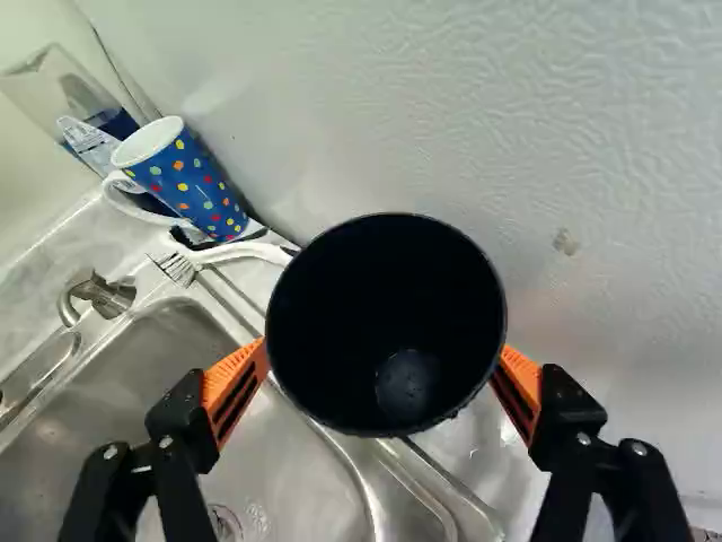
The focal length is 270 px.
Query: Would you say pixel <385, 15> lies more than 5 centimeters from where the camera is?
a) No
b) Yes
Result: b
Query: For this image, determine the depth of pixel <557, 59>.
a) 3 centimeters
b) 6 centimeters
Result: b
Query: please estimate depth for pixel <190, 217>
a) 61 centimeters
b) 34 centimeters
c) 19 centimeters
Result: b
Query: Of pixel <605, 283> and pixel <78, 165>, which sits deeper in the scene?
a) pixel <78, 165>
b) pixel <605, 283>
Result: a
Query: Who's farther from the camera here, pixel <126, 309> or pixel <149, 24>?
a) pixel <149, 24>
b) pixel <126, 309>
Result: b
